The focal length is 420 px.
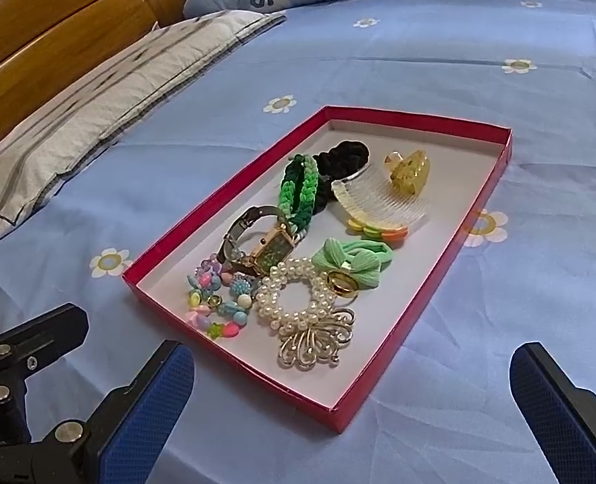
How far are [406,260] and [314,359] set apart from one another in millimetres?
97

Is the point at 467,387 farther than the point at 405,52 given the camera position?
No

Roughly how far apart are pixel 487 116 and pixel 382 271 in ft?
0.755

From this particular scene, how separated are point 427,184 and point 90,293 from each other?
31.5 centimetres

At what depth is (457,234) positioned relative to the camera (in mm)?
253

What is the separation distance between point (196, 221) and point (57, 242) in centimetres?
21.9

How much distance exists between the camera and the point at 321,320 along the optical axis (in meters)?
0.257

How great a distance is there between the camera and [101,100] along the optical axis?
0.642m

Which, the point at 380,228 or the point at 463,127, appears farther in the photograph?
the point at 463,127

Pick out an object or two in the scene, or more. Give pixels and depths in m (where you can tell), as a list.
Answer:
- watch (266,248): 0.294 m
- red tray (421,296): 0.236 m
- pearl bracelet (293,299)
- metal brooch (313,339): 0.249 m

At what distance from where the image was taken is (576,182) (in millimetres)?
285

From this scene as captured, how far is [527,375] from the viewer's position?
3.70 inches

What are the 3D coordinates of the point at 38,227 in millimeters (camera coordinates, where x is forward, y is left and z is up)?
(490, 358, 16)

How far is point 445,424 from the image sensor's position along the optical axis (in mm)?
189

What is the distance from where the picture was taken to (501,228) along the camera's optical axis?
0.278 m

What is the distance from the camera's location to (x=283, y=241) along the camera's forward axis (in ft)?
0.996

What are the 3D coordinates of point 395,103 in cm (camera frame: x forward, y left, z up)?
(45.3, -11.1, 16.1)

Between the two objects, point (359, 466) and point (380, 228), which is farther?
point (380, 228)
